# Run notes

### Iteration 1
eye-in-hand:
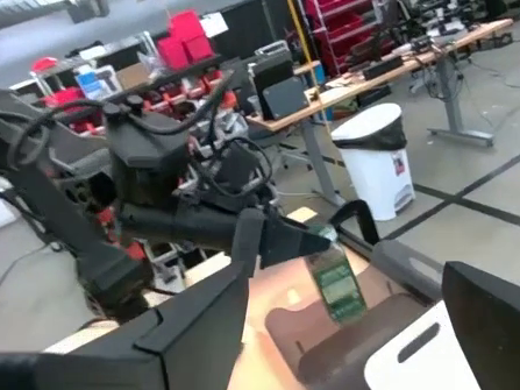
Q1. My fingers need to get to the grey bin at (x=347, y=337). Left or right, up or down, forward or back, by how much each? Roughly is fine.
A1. right 4 cm, then down 26 cm, then forward 30 cm


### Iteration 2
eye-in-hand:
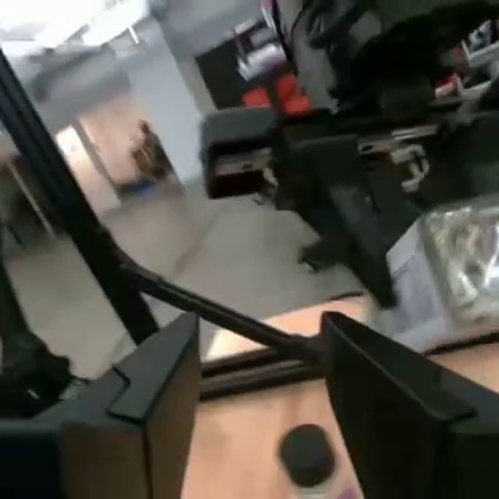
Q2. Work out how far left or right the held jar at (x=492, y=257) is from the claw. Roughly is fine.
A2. right 8 cm


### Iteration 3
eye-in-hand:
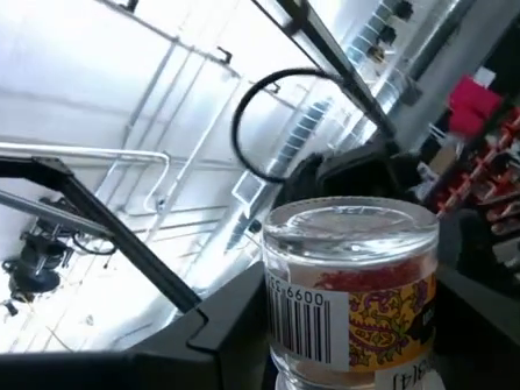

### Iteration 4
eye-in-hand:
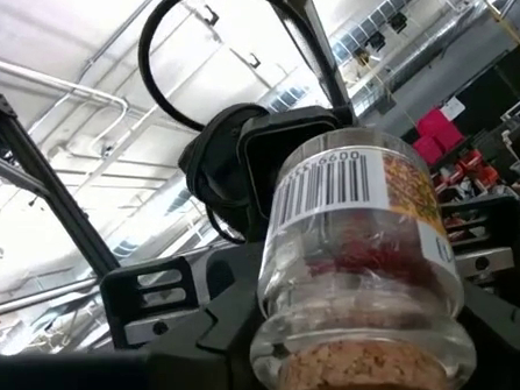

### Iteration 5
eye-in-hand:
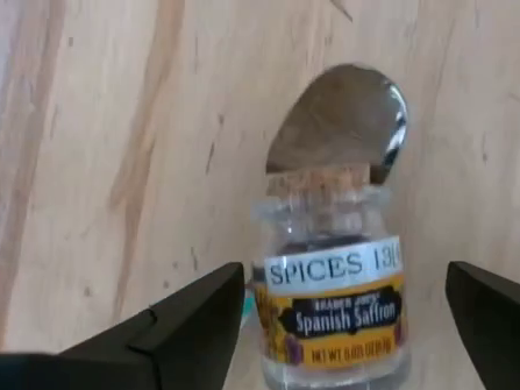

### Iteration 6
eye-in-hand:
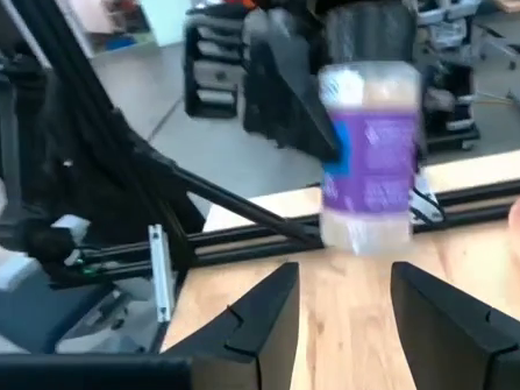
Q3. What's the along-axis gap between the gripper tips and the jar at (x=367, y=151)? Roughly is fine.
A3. 8 cm

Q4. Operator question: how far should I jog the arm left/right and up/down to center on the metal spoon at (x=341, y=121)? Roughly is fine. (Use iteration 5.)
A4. left 0 cm, then up 4 cm

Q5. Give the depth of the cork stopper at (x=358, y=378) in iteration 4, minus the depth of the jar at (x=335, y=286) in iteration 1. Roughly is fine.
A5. -35 cm

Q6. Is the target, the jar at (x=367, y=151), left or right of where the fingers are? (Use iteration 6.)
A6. right

